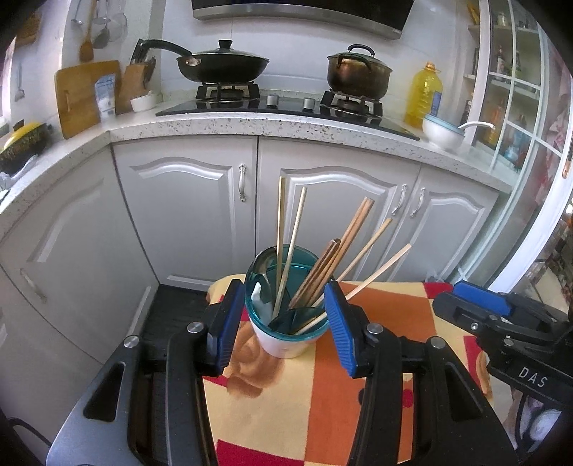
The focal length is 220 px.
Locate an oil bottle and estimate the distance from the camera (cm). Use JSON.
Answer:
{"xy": [424, 93], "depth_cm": 68.6}

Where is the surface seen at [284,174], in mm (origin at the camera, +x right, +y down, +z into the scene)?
(3, -152, 550)

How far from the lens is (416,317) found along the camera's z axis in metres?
0.374

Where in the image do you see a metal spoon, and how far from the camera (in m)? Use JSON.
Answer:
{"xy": [263, 265], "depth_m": 0.281}

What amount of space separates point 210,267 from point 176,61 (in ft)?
3.270

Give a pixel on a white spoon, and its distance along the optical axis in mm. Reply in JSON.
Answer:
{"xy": [258, 298], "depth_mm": 277}

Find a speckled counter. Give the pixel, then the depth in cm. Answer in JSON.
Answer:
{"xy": [286, 125], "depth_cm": 44.5}

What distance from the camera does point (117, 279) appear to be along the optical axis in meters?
0.579

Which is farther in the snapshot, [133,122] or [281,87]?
[281,87]

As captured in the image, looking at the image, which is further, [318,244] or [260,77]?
[260,77]

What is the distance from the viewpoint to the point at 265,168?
539 mm

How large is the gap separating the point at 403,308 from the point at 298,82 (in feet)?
3.199

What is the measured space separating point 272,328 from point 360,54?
76.3 centimetres

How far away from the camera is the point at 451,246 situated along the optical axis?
0.703m

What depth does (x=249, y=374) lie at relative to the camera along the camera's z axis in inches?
11.24

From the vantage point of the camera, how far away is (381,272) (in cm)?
21.8

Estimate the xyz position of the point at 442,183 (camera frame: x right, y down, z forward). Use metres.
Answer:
(0.487, -0.156, 0.535)

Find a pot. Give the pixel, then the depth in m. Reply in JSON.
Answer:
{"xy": [358, 72], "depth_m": 0.522}

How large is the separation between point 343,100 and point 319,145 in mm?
345

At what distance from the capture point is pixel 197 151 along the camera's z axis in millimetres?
505

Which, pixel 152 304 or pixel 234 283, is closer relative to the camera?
pixel 234 283

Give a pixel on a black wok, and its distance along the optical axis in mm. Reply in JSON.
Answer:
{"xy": [222, 65], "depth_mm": 490}

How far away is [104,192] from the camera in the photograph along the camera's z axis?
481mm
